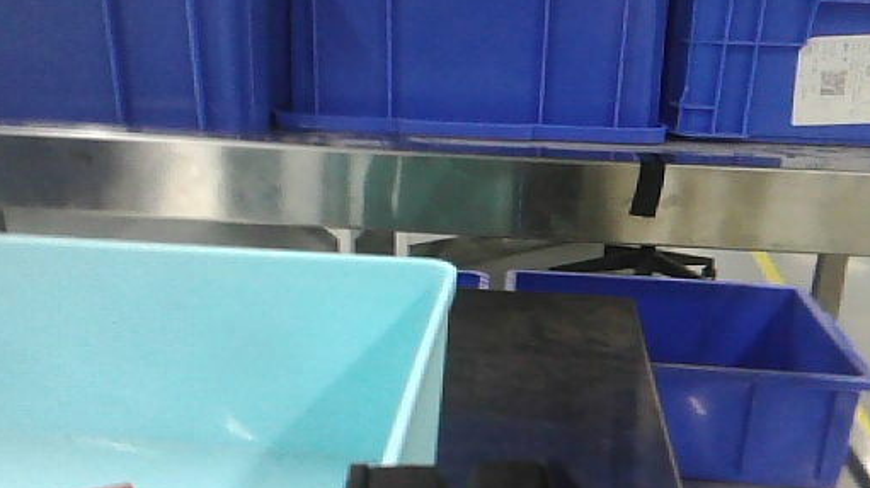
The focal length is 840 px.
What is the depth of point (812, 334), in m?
1.300
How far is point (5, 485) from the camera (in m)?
0.383
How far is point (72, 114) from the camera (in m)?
0.683
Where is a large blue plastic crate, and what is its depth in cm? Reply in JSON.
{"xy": [480, 31], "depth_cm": 74.8}
